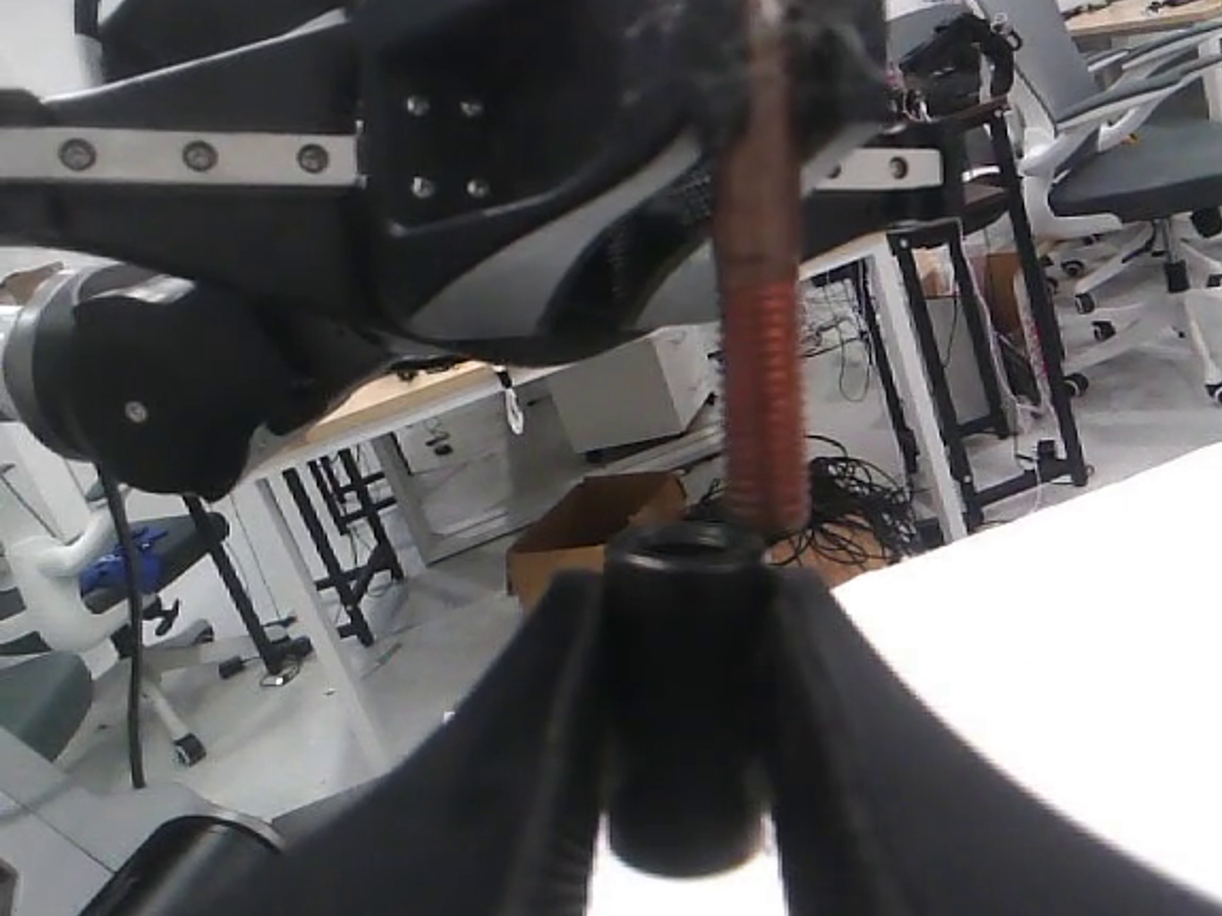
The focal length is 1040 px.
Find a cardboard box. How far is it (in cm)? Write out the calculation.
Location: (568, 538)
Edge pixels: (508, 577), (672, 474)
Span in the image = √((672 − 508)² + (577 − 474)²) = 194 px
Actual span ≈ 42.2 cm
Distance = focal length × actual span ÷ span in the image = 1040 × 42.2 ÷ 194 = 226.2 cm
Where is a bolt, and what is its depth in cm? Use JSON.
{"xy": [77, 154], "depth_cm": 14.0}
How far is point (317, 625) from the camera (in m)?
1.967
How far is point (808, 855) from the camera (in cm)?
9.0
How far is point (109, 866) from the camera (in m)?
0.426
